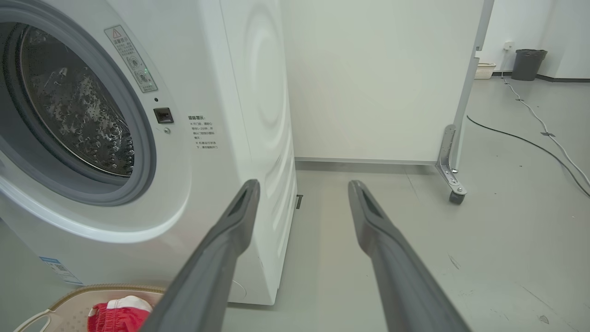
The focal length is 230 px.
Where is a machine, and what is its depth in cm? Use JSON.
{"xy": [146, 121], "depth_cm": 29.8}
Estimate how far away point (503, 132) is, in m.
1.19
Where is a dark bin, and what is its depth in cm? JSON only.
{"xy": [529, 56], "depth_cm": 197.0}
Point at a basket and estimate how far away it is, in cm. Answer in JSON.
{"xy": [66, 314], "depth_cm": 40.4}
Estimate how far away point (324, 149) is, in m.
0.91
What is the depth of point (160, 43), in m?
0.23
